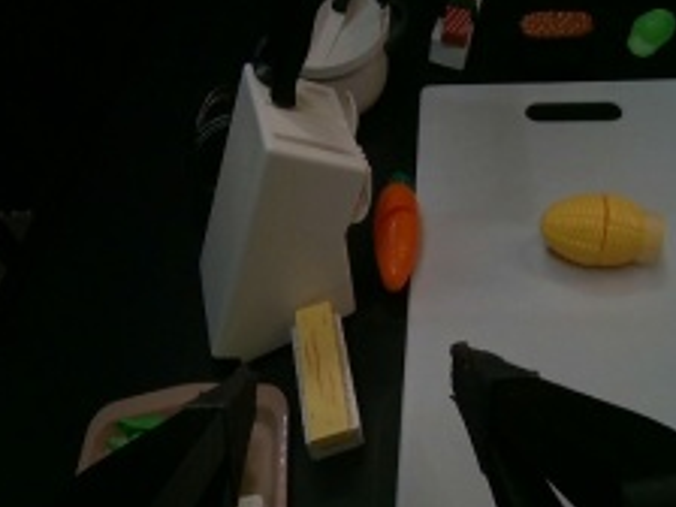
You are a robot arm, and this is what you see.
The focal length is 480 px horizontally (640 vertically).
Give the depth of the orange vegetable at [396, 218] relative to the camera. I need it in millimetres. 356 millimetres
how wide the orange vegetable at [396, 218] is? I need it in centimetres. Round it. 3 centimetres
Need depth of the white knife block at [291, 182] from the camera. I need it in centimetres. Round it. 27 centimetres
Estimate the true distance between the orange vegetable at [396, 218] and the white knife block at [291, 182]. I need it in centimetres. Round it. 11 centimetres
